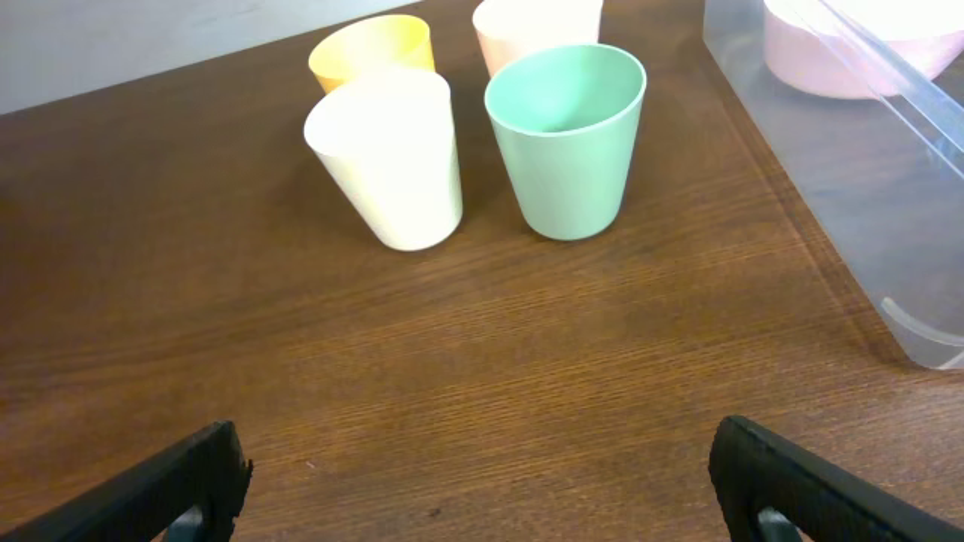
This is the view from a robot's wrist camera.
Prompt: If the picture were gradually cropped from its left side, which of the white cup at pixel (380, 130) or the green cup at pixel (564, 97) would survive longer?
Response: the green cup

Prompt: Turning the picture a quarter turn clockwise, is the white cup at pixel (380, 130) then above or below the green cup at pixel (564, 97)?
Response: above

